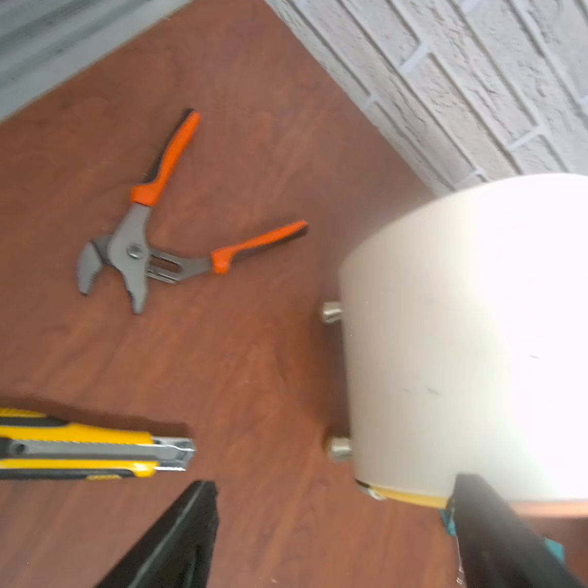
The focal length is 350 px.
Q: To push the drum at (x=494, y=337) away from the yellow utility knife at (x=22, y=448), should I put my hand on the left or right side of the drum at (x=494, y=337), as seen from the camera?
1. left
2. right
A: 1.
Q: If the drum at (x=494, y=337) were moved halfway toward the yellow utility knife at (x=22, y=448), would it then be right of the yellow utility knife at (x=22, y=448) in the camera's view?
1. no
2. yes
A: 2.
